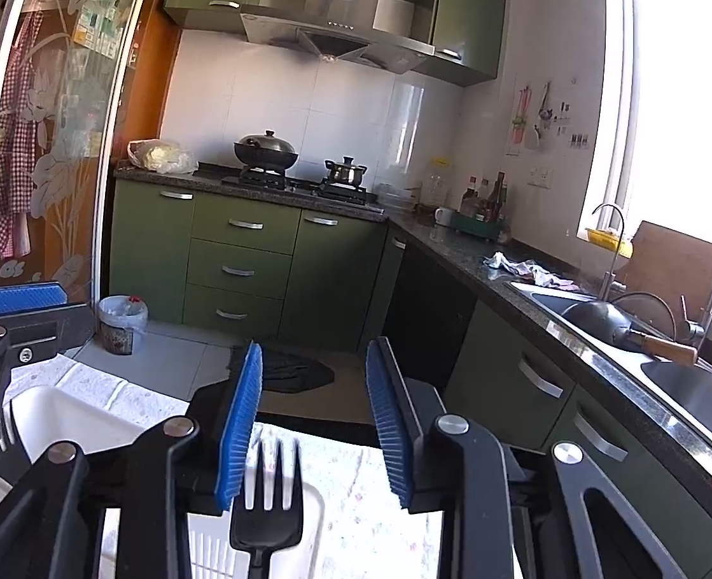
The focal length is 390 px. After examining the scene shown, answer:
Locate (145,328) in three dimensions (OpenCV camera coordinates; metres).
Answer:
(-0.950, 0.193, 1.598)

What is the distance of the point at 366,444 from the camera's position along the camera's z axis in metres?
1.425

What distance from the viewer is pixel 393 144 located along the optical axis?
217.3 cm

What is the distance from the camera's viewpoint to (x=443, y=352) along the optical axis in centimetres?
106.6

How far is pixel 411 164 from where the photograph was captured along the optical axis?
223.0cm

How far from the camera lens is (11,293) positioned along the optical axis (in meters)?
0.108

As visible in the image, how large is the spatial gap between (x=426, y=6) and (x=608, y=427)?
6.922 feet

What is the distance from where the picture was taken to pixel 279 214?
5.442ft

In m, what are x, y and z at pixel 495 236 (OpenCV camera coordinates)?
(0.651, -0.232, 1.723)

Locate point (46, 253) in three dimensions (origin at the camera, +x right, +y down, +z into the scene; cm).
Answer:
(-107.7, -10.7, 105.9)

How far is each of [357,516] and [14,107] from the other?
1214mm

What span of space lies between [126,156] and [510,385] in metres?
1.807

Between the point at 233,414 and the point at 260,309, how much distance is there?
1.775 m

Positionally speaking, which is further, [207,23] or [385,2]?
[385,2]

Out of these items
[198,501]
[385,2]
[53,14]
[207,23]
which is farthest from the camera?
[385,2]

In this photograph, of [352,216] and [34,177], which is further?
[352,216]

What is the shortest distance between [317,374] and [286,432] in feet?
4.794

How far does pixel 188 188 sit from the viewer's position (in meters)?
1.553

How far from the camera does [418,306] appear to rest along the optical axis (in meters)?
1.290

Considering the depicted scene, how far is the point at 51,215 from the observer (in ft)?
3.430

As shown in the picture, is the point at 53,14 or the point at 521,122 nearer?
the point at 53,14

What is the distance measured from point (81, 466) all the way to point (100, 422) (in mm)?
99

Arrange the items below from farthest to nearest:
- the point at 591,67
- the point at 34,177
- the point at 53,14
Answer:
1. the point at 591,67
2. the point at 34,177
3. the point at 53,14
